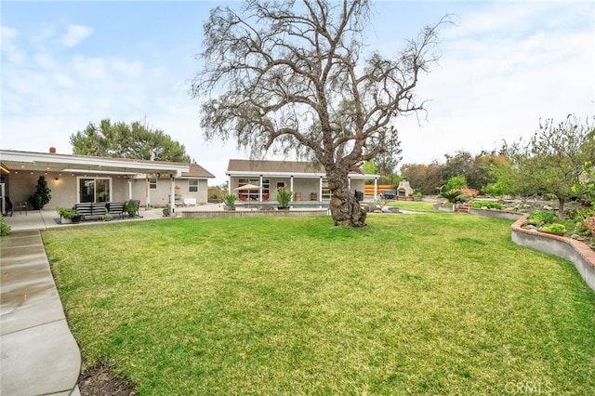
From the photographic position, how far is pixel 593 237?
5.36 metres

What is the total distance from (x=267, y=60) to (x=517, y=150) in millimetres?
10244

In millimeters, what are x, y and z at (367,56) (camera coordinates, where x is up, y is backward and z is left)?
(5055, -9539, -2503)

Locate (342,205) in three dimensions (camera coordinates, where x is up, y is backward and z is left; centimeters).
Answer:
(-29, -973, -164)

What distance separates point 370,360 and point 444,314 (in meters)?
1.51

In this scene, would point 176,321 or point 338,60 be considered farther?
point 338,60

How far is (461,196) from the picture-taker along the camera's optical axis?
762 inches

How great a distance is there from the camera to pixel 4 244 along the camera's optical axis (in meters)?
7.58

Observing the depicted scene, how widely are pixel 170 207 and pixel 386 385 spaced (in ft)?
49.8

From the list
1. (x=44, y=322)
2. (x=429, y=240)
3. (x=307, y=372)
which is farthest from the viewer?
(x=429, y=240)

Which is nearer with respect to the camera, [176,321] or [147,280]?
[176,321]

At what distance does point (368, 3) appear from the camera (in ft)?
27.8

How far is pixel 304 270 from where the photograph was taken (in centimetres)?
534

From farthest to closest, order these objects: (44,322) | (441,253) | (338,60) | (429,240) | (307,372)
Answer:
(338,60), (429,240), (441,253), (44,322), (307,372)

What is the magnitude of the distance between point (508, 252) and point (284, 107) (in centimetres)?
791

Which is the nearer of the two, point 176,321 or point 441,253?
point 176,321

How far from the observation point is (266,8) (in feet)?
27.7

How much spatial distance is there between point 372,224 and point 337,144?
3.63 meters

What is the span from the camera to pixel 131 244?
304 inches

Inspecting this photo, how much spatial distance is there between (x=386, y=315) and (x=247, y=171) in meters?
21.6

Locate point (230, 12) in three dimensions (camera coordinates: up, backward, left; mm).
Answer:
(5649, -8148, 2053)

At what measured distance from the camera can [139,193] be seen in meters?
22.0

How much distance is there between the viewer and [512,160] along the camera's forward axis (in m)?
10.7
